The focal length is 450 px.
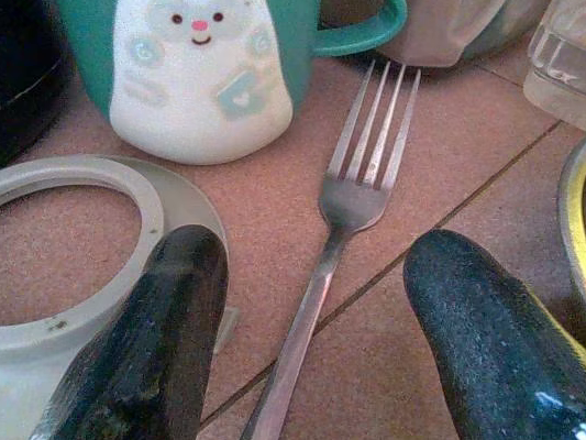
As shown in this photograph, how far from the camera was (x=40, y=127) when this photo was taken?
15.5 cm

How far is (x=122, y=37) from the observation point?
0.360ft

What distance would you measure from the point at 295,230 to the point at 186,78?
0.184 ft

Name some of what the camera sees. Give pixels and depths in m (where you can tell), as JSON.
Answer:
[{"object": "green mug", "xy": [256, 37], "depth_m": 0.112}, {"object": "fork", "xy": [360, 175], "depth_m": 0.159}, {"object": "grey plastic ring", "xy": [41, 246]}]

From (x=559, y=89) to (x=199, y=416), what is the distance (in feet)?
0.632

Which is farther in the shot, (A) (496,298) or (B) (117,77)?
(B) (117,77)

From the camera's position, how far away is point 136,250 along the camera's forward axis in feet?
0.391

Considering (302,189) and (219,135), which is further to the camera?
(302,189)

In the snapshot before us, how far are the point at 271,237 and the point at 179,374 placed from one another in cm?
7.6

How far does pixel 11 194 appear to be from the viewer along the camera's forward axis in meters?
0.138

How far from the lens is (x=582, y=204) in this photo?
114mm

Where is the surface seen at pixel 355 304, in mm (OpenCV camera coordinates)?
(18, 24, 125)

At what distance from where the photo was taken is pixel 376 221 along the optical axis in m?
0.145

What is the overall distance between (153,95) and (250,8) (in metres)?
0.035

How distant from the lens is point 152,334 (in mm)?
65

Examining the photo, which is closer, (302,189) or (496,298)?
(496,298)

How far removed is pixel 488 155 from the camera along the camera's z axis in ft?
0.569

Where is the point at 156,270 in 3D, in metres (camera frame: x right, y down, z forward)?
(-0.025, 0.009, 0.081)
